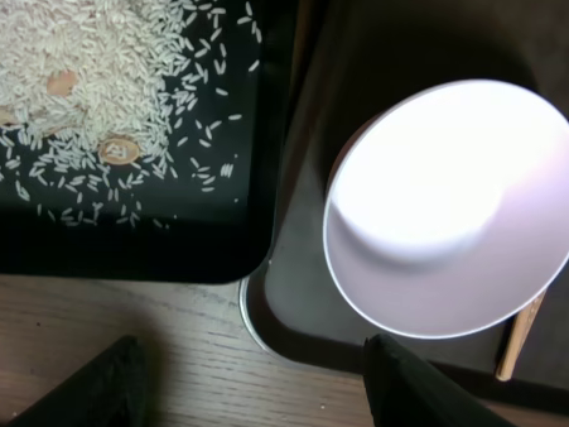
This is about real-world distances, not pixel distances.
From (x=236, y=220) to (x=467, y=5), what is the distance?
156mm

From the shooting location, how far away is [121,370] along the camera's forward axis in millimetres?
77

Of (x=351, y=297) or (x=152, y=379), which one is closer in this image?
(x=351, y=297)

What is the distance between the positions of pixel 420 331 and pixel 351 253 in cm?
5.0

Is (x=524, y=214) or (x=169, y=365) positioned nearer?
(x=524, y=214)

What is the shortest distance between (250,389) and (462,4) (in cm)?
24.8

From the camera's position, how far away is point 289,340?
24.6cm

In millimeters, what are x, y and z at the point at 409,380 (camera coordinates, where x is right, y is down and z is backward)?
(22, 29, -73)

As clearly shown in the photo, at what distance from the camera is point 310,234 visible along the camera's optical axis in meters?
0.232

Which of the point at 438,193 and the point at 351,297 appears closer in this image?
the point at 351,297

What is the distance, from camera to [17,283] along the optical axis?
221 millimetres

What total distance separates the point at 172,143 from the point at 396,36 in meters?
0.123

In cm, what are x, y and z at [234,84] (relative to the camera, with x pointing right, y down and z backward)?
(-2.5, -6.4, -20.0)

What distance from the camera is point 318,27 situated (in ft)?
0.648

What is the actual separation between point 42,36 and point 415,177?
7.79 inches

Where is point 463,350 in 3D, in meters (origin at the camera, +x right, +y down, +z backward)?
(0.114, 0.088, -0.271)

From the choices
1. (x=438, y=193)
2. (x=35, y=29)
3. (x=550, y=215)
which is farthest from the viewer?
(x=438, y=193)

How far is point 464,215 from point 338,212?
76mm

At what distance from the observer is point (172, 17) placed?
186mm

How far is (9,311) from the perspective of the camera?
8.86 inches

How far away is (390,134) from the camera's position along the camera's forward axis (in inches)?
8.48

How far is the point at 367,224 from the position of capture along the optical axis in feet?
0.765

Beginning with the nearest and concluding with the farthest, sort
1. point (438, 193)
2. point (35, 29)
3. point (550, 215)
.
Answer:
point (35, 29)
point (550, 215)
point (438, 193)
